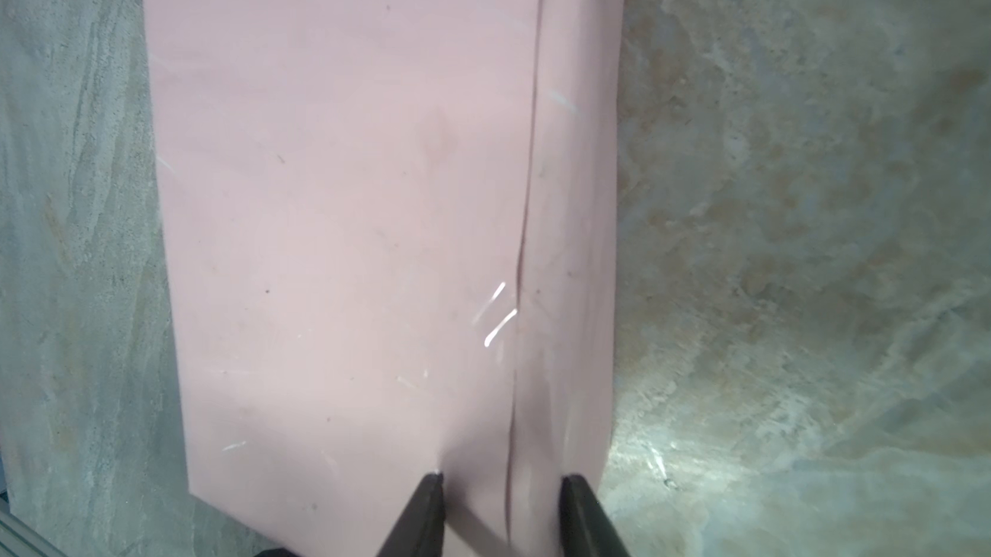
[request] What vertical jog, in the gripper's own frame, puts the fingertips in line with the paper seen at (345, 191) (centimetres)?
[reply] up 5.9
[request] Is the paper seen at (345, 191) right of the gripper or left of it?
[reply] left
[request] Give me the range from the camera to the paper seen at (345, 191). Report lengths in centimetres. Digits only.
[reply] 9.8
